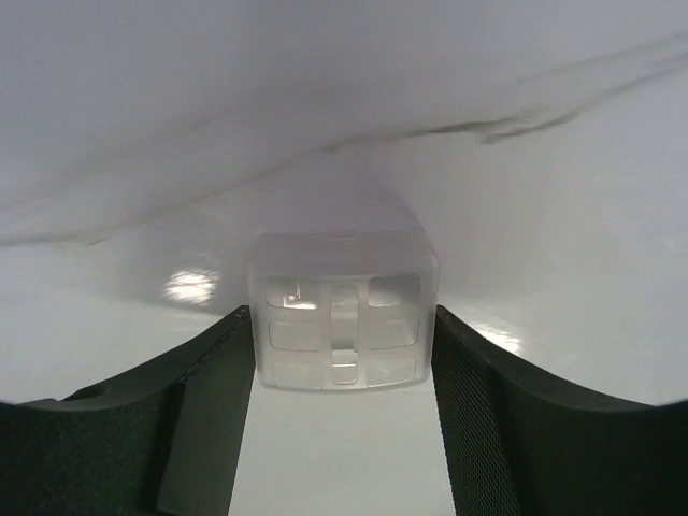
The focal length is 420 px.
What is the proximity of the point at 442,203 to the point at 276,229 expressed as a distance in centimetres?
5.5

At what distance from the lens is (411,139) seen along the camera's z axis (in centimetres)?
13.0

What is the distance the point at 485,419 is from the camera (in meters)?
0.085

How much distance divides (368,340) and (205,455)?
0.055 meters

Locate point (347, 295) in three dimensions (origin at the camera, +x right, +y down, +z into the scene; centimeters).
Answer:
(0.1, 1.0, 12.0)

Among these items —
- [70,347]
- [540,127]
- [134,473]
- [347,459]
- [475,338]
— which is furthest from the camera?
[347,459]

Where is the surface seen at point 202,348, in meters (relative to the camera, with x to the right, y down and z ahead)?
(-0.033, 0.021, 0.099)

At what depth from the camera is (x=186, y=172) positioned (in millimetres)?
132

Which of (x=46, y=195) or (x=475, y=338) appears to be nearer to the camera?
(x=475, y=338)

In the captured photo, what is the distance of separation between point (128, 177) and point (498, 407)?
0.123 meters

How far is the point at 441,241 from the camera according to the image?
144mm

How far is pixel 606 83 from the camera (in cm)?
12.6

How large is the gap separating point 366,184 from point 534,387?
3.25 inches

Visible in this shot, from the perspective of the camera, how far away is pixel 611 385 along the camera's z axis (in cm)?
17.3

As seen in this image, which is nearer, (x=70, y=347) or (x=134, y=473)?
(x=134, y=473)

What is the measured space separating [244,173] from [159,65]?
3.8 cm

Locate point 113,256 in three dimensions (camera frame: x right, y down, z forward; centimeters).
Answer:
(-7.8, -0.1, 14.2)

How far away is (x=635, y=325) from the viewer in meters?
0.162

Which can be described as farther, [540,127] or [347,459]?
[347,459]

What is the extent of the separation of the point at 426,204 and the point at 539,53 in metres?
0.055

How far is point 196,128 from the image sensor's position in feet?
0.416

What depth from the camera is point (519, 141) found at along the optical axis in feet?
0.433

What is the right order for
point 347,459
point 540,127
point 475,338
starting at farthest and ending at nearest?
point 347,459 > point 540,127 > point 475,338
